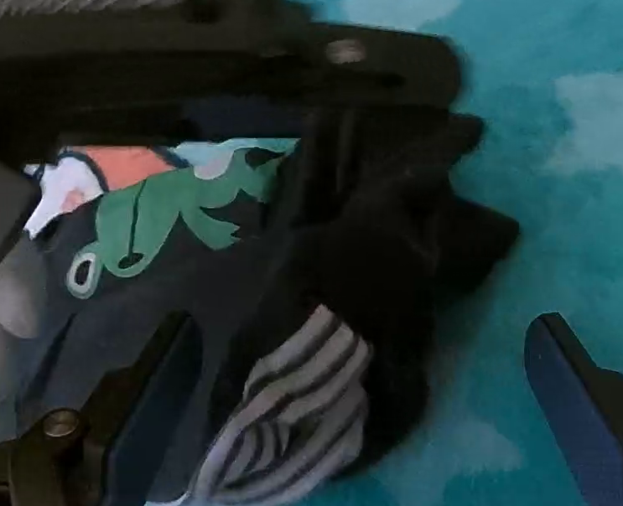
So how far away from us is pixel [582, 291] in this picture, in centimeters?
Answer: It's about 11.6 centimeters away.
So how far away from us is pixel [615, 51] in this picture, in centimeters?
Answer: It's about 12.4 centimeters away.
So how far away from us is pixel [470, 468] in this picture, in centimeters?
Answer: It's about 12.1 centimeters away.
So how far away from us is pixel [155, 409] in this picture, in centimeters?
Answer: It's about 9.1 centimeters away.
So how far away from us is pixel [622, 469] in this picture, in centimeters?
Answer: It's about 6.3 centimeters away.
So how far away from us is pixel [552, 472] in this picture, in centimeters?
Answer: It's about 10.8 centimeters away.
